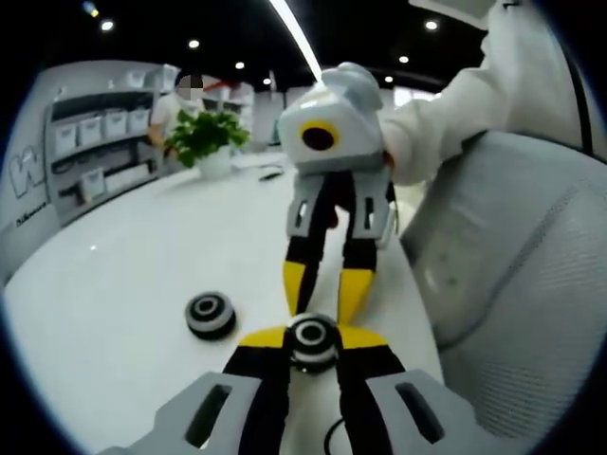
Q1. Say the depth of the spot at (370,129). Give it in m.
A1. Around 0.124 m.

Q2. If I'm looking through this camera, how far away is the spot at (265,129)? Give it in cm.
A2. Around 453.9 cm.

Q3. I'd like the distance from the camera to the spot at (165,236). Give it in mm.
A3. Around 290 mm.

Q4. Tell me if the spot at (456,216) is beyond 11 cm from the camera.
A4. Yep.

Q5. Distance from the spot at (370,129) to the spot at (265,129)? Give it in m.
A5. Around 5.206 m.

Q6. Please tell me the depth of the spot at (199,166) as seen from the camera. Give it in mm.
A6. Around 703 mm.

